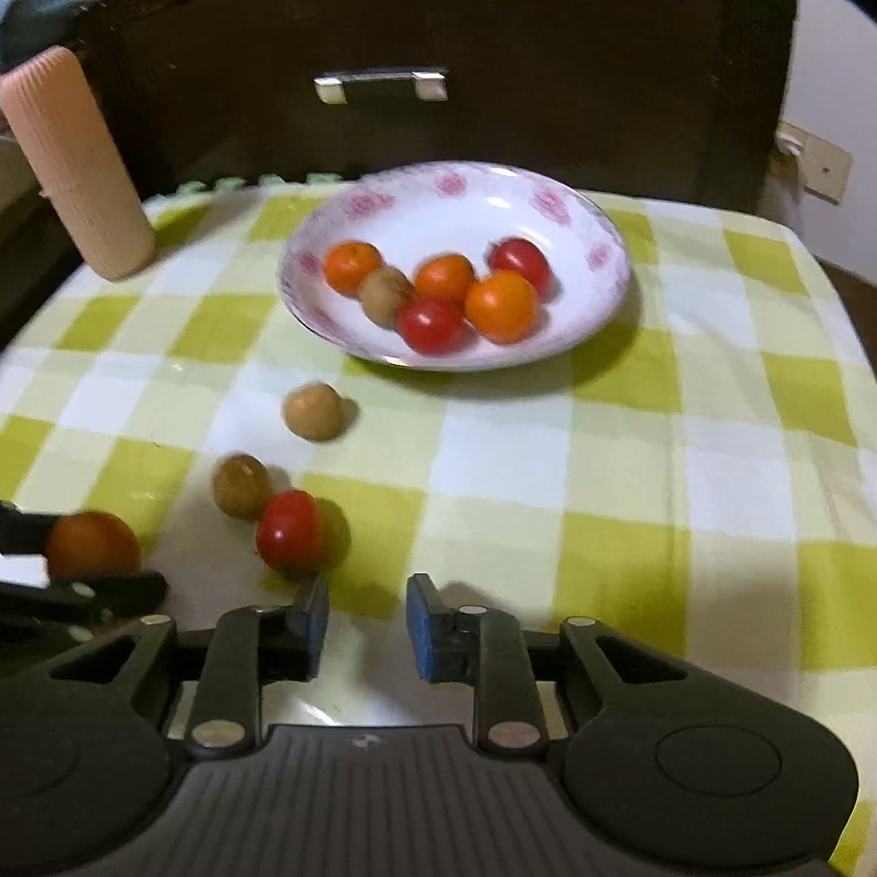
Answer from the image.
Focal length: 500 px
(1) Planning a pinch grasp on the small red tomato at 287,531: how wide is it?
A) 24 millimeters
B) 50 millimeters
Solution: A
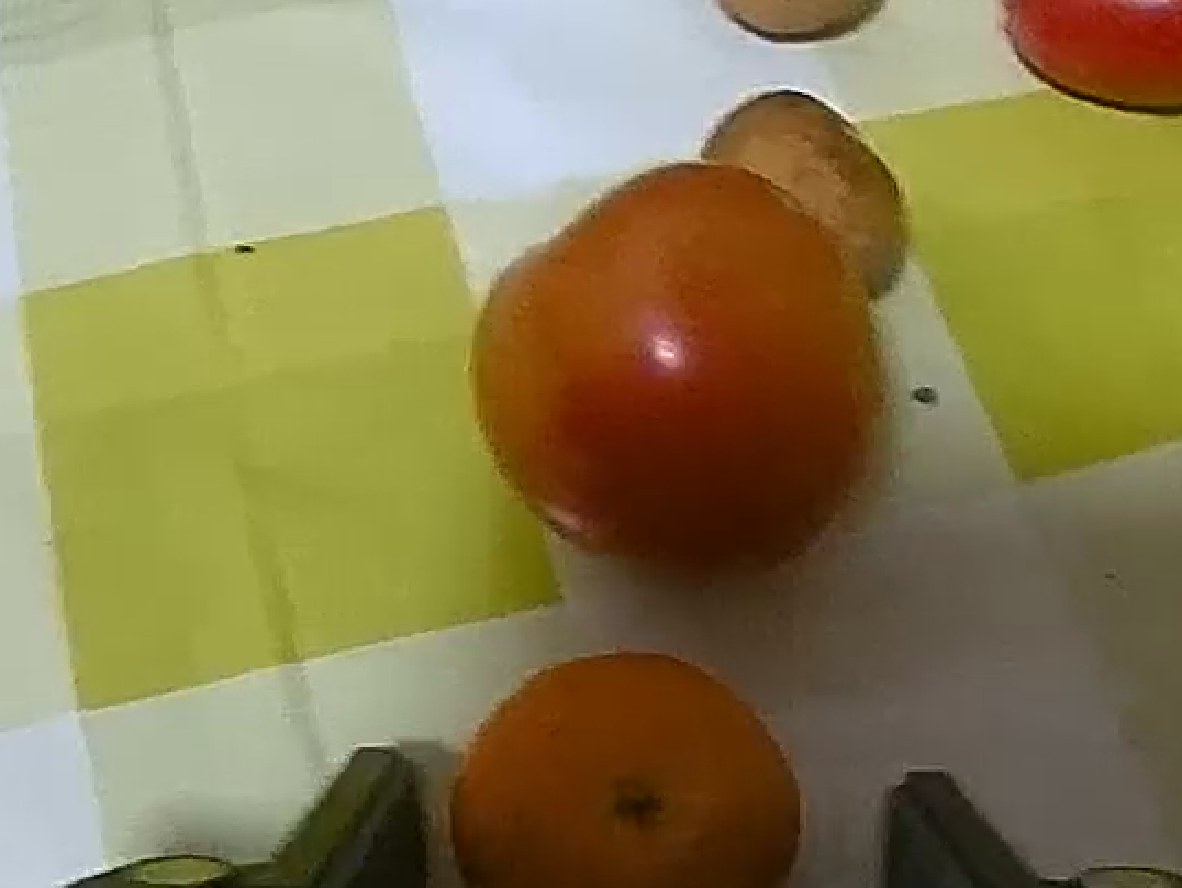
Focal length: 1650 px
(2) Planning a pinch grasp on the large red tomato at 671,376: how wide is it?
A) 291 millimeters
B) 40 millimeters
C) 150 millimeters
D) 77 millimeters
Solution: B
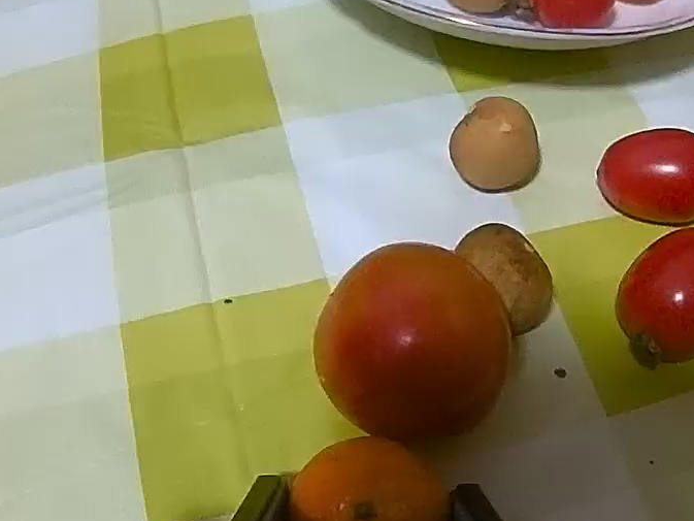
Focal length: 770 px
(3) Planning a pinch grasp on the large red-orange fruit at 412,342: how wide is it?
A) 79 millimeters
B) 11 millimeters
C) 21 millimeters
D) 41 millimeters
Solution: D
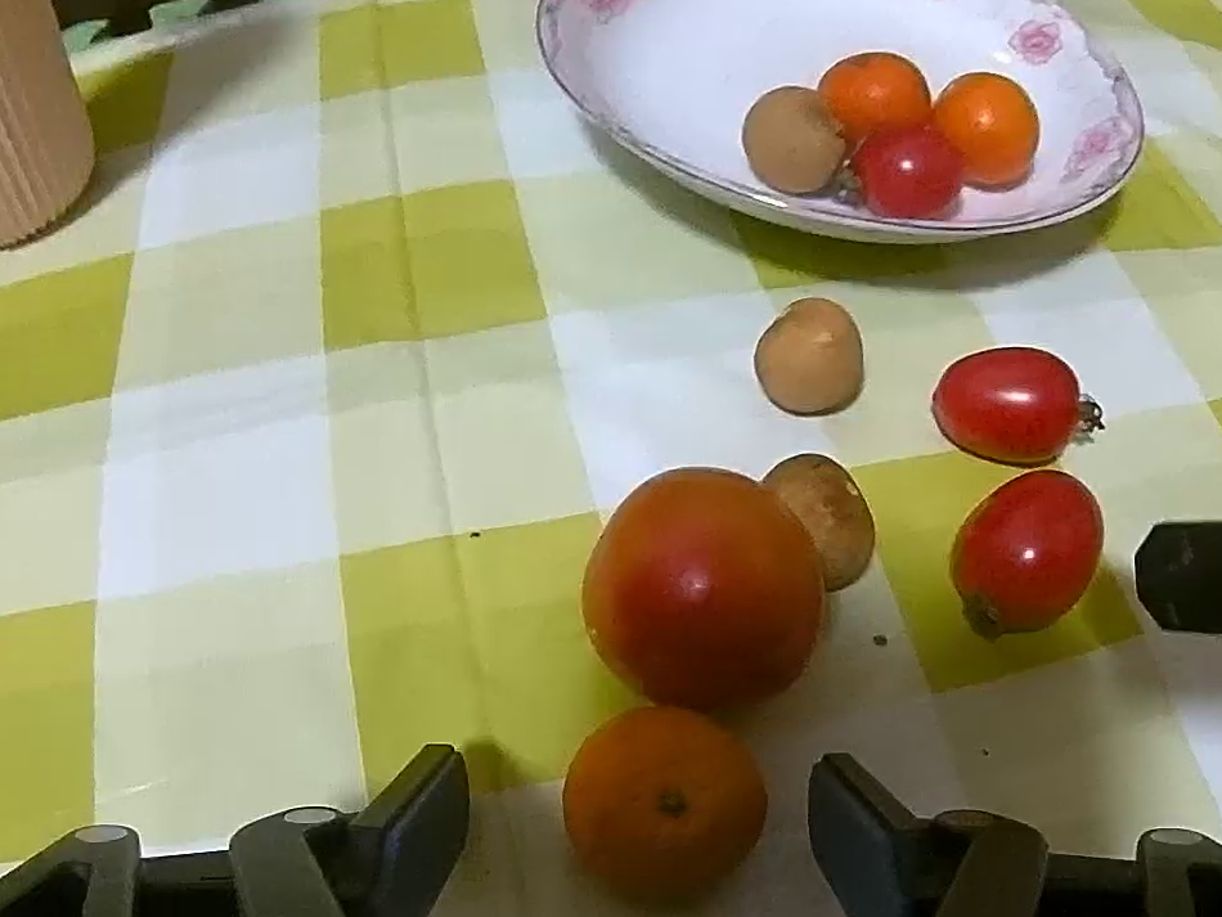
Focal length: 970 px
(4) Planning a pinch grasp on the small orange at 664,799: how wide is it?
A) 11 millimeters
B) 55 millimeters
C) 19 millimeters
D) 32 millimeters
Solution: D
